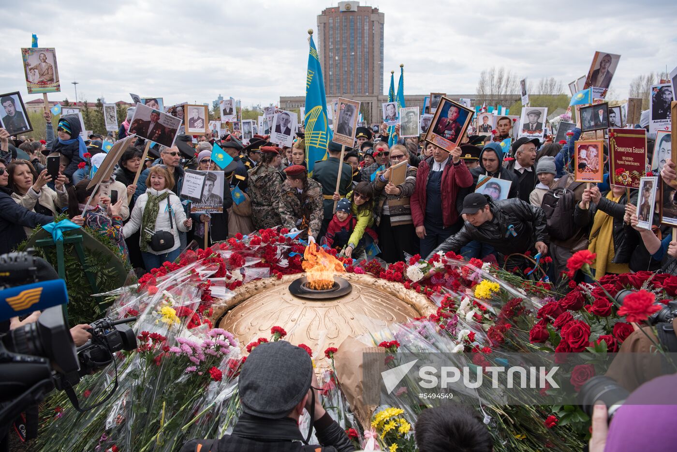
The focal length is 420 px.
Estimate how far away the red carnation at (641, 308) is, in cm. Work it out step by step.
Edges: (625, 318), (654, 294)
Real span ≈ 14.5 cm
Span in pixels = sqrt((654 - 625)^2 + (318 - 294)^2) = 38 px
Distance from the camera = focal length * real span / span in pixels = 420 * 14.5 / 38 = 160.3 cm
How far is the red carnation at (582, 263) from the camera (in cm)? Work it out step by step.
Edges: (567, 260), (594, 260)
Real span ≈ 13.5 cm
Span in pixels = 594 - 567 = 27 px
Distance from the camera = focal length * real span / span in pixels = 420 * 13.5 / 27 = 210.0 cm
